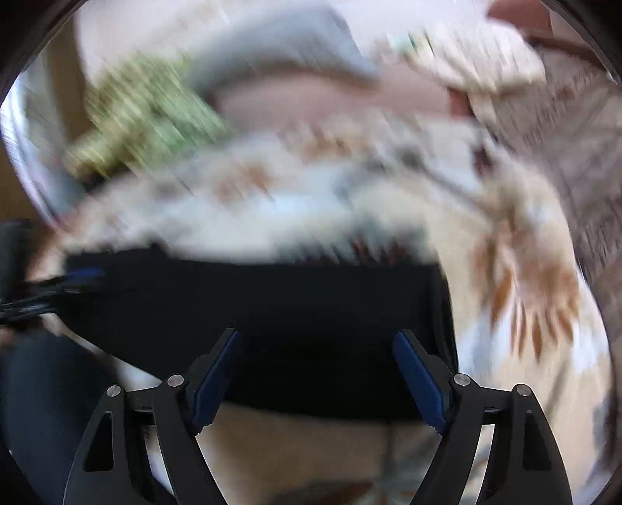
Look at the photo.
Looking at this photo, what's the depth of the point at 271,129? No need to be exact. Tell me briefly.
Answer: Around 504 millimetres.
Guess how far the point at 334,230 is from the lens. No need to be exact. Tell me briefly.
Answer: Maybe 235 millimetres.
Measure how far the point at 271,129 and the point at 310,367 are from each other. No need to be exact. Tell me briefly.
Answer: Best guess: 549 millimetres.
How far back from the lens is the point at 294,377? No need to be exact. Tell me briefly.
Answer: That's 138 millimetres.
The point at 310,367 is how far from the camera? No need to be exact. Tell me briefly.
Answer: I'd estimate 139 millimetres.
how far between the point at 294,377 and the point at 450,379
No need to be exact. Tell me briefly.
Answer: Best guess: 96 millimetres.
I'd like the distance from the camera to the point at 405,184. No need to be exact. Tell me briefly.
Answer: 266 millimetres from the camera.
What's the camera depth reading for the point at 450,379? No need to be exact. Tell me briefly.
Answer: Close to 69 millimetres.
